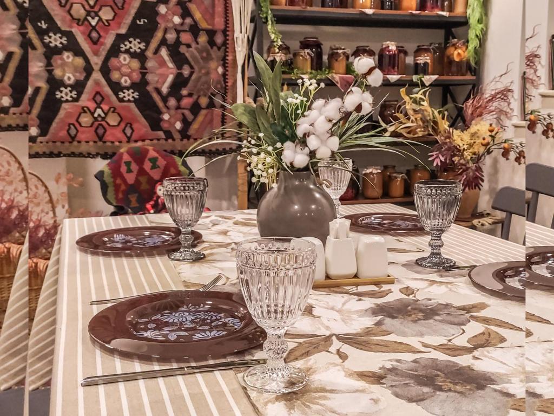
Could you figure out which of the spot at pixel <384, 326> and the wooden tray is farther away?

The wooden tray

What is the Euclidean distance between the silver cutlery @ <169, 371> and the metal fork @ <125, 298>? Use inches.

About 11.5 inches

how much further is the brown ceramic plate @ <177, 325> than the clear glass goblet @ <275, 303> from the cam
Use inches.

About 7.1 inches

